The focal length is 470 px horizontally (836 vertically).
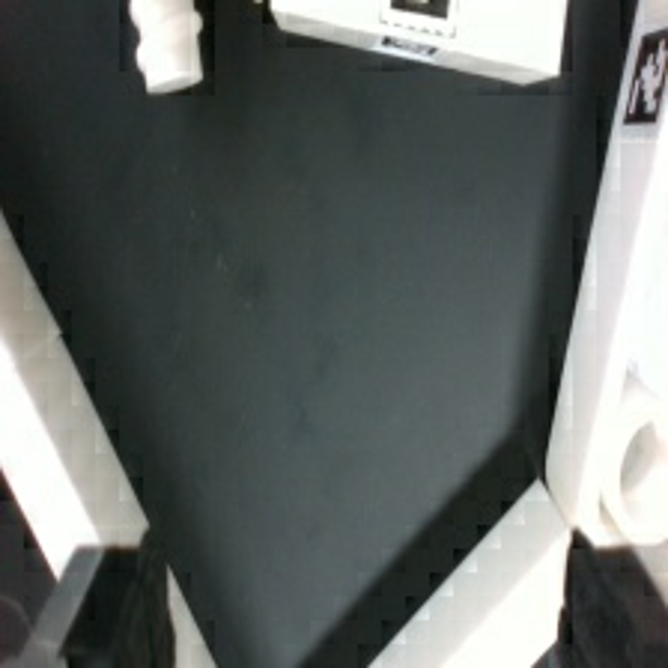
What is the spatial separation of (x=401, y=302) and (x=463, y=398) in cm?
3.7

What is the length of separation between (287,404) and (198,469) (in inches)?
1.69

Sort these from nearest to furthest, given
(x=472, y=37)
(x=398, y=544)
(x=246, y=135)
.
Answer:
(x=472, y=37), (x=246, y=135), (x=398, y=544)

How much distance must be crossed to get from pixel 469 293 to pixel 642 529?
0.279ft

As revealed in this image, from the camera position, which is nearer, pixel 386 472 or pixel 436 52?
pixel 436 52

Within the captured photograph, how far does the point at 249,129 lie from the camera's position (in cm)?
19.1

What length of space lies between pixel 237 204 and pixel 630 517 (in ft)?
0.570

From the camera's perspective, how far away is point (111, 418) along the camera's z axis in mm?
204

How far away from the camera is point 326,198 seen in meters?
0.195

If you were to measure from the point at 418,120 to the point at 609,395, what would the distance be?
0.094 metres

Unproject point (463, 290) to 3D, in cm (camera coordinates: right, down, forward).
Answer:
(5.3, -0.9, 20.0)

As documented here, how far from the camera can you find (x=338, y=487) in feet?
0.688

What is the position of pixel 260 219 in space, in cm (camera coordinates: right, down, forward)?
(-3.2, -2.6, 19.5)

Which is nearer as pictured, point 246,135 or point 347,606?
point 246,135

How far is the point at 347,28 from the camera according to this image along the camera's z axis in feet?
0.538

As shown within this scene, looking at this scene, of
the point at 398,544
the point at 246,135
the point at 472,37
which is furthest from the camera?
the point at 398,544

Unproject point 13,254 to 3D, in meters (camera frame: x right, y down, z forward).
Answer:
(-0.129, -0.016, 0.187)

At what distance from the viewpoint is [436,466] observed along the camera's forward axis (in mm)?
209

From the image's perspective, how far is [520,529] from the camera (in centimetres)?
20.0

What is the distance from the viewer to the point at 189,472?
208mm

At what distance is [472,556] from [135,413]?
0.151 meters

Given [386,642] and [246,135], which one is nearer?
[246,135]

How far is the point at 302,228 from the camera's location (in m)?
0.196
